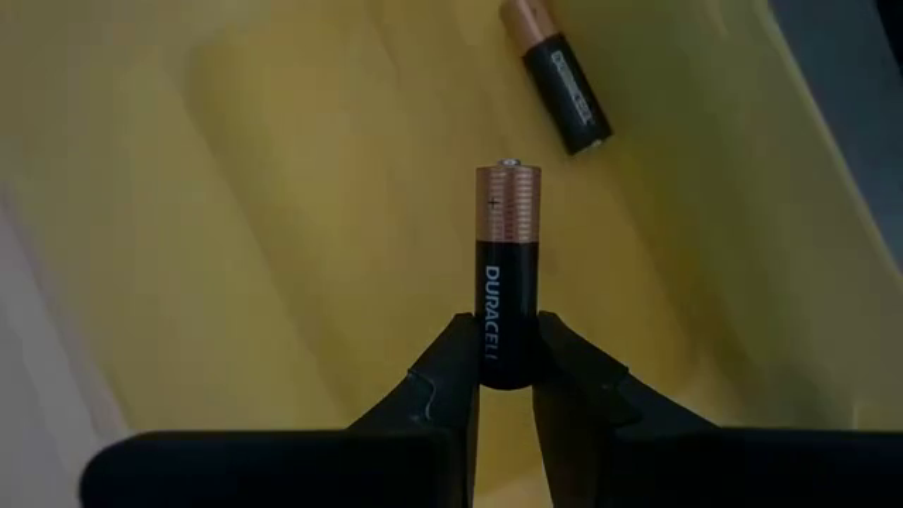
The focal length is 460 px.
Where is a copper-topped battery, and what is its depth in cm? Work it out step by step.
Pixel: (507, 271)
Edges: (506, 388), (508, 160)
Span in the image = √((508 − 506)² + (388 − 160)²) = 228 px
Physical span ≈ 4.6 cm
Depth = focal length × physical span ÷ span in the image = 460 × 4.6 ÷ 228 = 9.3 cm
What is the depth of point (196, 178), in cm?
13.9
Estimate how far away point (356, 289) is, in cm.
13.9
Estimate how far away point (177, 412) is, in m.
0.138
